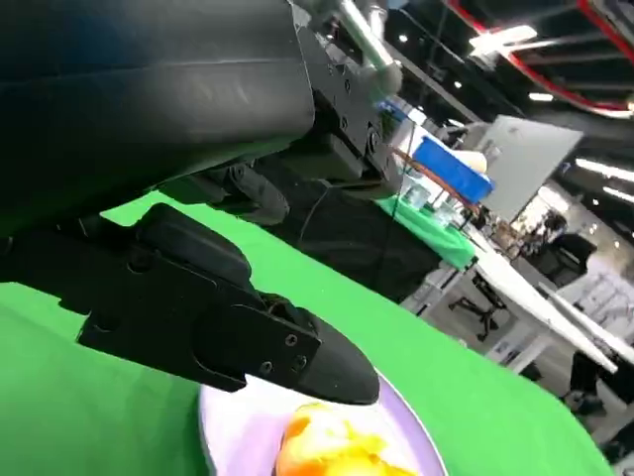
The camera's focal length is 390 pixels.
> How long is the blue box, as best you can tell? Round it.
0.23 m
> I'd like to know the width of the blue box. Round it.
0.07 m
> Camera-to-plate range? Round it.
0.24 m
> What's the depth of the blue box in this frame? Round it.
1.10 m
